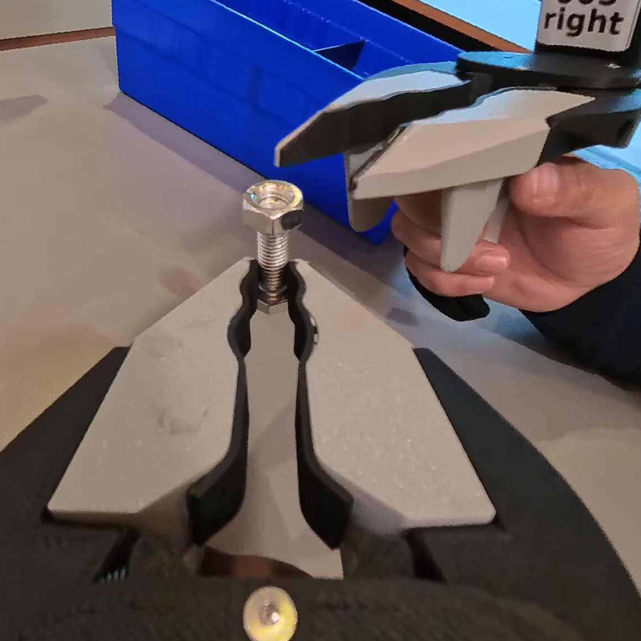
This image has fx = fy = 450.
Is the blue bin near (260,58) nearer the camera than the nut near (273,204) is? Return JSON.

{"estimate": false}

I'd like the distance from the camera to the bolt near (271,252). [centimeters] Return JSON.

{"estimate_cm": 13.2}

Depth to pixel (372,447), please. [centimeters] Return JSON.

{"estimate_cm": 7.6}

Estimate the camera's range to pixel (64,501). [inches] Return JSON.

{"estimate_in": 2.5}

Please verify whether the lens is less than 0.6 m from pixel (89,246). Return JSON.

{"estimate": true}

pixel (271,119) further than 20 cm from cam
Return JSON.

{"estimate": true}

